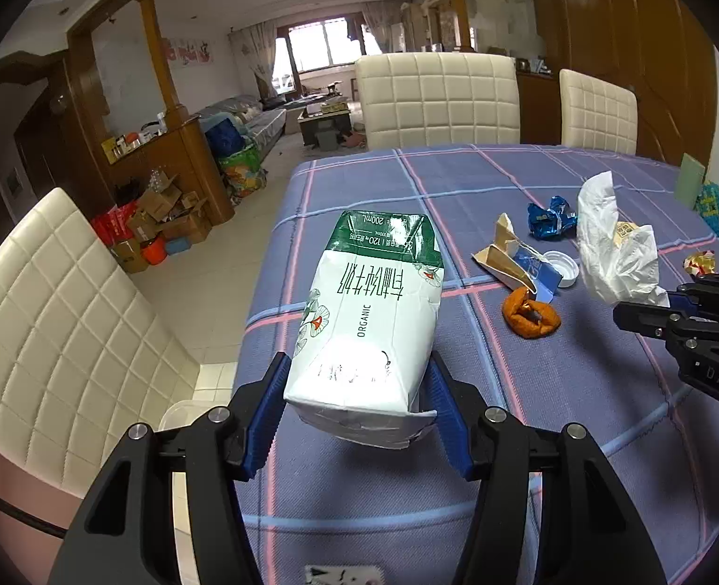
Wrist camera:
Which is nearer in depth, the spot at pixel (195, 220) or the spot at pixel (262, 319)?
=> the spot at pixel (262, 319)
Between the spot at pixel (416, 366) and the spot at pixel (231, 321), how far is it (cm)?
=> 142.7cm
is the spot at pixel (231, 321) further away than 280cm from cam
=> no
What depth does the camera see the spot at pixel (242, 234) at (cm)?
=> 193.0cm
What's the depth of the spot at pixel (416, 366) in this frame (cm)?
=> 9.7cm
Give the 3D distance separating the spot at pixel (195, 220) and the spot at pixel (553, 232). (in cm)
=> 221.1cm
